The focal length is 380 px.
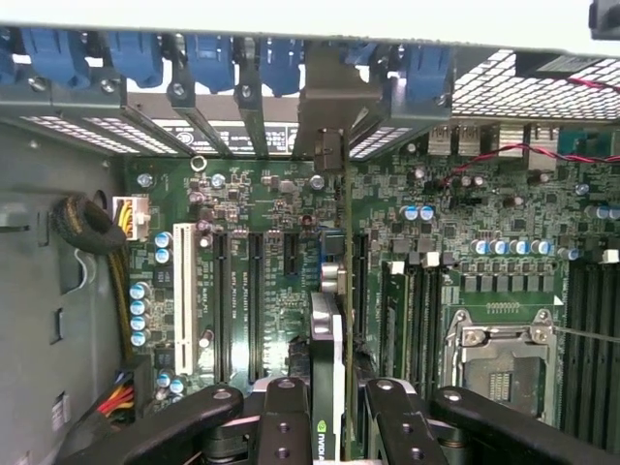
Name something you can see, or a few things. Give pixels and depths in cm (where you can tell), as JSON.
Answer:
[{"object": "motherboard", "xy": [504, 224], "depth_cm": 23.9}, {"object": "gpu", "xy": [327, 328]}]

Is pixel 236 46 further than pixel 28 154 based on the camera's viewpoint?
No

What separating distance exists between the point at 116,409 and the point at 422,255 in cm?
18.7

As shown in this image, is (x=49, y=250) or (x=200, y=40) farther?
(x=49, y=250)

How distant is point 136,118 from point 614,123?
24.1 centimetres

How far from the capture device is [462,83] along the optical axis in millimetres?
149

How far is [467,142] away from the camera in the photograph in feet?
0.71

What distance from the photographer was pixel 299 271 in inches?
9.08

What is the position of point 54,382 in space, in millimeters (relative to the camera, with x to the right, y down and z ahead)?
(-110, 63, 163)

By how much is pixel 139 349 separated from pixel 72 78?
0.541 feet

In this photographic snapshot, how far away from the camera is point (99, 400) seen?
186 millimetres

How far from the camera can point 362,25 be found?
0.256 ft

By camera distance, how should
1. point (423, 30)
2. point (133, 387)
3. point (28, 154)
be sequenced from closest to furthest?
1. point (423, 30)
2. point (28, 154)
3. point (133, 387)

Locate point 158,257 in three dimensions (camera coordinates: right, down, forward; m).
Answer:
(-0.086, 0.012, 0.216)

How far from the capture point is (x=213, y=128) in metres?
0.15

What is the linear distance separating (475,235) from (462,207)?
0.77 inches

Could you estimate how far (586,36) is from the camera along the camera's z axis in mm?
83

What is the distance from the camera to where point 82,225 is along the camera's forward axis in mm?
159
